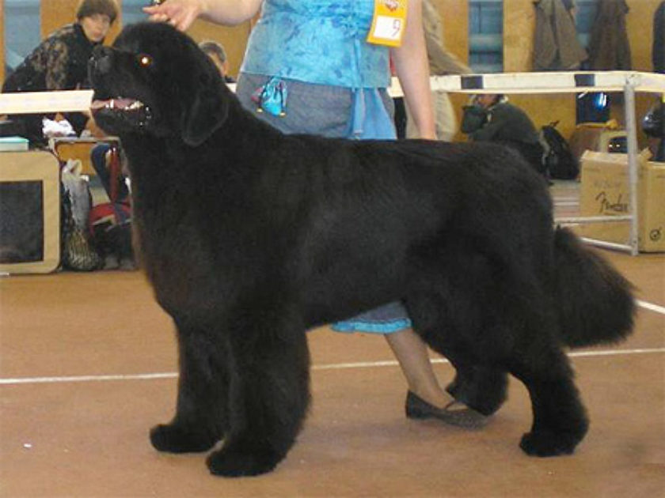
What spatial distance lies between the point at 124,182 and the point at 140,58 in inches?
175

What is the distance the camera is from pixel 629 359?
4195 mm

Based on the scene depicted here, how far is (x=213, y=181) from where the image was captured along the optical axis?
284 cm

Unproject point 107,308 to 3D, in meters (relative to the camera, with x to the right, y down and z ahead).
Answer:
(-1.01, 0.27, 5.32)

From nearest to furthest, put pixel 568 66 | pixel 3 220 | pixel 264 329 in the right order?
1. pixel 264 329
2. pixel 3 220
3. pixel 568 66

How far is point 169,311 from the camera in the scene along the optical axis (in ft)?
9.50

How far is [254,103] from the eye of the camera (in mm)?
3250

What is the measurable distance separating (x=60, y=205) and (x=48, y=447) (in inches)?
126

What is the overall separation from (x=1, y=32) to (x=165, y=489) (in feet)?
31.4

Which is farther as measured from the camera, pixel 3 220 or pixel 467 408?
pixel 3 220

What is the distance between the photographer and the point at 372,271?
2980mm

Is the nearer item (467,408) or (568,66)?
(467,408)

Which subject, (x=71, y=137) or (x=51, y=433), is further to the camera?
(x=71, y=137)

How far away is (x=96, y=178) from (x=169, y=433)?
767 centimetres

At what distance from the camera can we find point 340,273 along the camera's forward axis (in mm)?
2961

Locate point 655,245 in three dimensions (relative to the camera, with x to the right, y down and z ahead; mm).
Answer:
(1840, -20, 6746)

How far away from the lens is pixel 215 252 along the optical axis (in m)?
2.81

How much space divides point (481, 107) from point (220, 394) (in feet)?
25.0

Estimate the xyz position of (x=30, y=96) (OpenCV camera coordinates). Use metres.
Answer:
(-1.64, -0.83, 6.46)

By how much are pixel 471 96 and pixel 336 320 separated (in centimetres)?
843

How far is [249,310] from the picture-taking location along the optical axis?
282 cm

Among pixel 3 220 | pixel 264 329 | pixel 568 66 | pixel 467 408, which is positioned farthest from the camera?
pixel 568 66

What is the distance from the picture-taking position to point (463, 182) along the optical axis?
9.92ft
